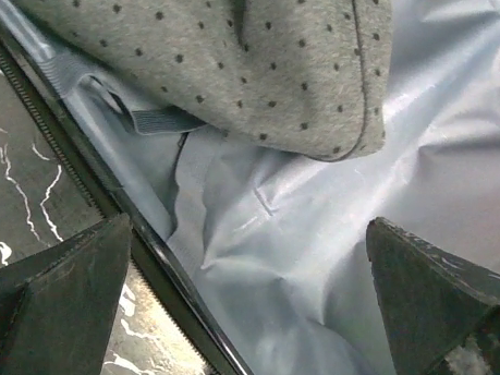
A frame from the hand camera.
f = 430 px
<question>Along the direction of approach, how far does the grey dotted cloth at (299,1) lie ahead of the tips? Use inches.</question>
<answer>4.8 inches.</answer>
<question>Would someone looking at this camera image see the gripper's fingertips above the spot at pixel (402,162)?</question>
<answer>No.</answer>
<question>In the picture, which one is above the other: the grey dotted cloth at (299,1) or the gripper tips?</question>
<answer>The grey dotted cloth at (299,1).</answer>
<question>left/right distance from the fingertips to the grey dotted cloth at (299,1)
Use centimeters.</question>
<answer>Right by 2.4 centimeters.</answer>
